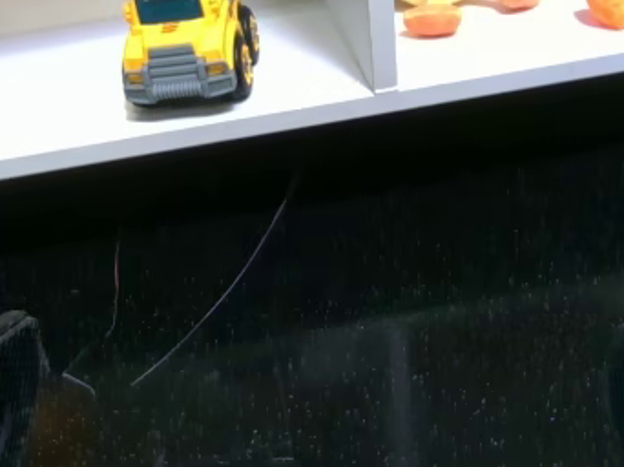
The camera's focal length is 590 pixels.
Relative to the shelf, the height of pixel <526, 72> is 0.0 inches.
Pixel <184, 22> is 1.7 inches above the shelf.
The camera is 5.6 inches above the shelf.
